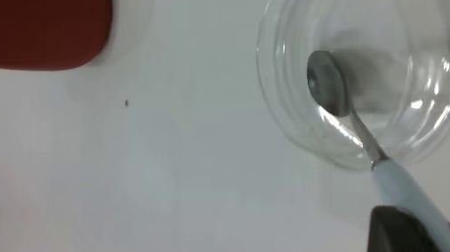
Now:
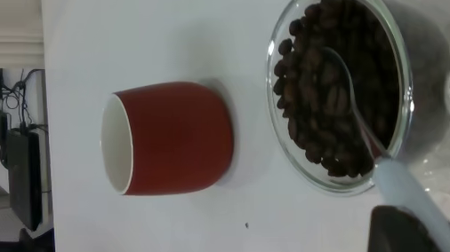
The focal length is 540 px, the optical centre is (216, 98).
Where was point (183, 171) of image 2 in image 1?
[47, 37]
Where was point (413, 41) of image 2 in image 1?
out of view
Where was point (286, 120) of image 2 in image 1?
out of view
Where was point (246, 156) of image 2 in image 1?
[126, 22]
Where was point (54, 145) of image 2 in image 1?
out of view
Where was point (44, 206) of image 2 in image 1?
out of view
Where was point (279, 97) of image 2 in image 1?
out of view
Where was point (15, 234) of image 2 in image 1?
out of view
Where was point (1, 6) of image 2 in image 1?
out of view
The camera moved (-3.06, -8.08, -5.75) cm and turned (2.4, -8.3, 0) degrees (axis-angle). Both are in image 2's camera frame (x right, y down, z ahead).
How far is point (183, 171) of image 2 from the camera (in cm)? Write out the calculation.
Same point in image 1: (47, 37)
Lens distortion: small
Corrected for the turn = (47, 37) rotated by (-2.4, 8.3, 0) degrees = (130, 62)
Parallax in y = 62 - 171 = -109 px
Pixels from centre = 62 - 98 = -36 px
Depth = (focal length * move down - pixels from centre * move ahead) / parallax = (540 * (-8.08) - (-36) * (-5.75)) / (-109) = (-4363.2 - 207) / (-109) = -4570.2 / (-109) = 41.9 cm
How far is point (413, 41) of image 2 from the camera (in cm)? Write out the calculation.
Same point in image 1: out of view, so can't triangulate
Depth ≈ 19.4 cm
